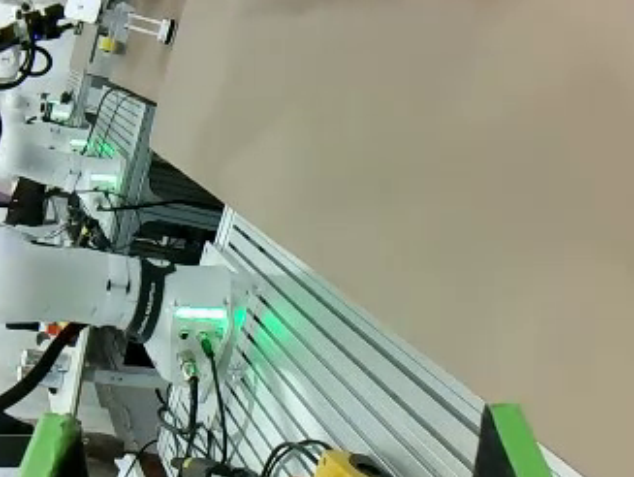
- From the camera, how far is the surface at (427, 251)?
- 0.444 m
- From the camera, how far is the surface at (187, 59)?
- 1.033 m
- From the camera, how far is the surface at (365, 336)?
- 0.751 m
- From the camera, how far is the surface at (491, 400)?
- 0.368 m
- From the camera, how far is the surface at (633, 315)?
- 0.300 m
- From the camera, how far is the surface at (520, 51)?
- 0.400 m
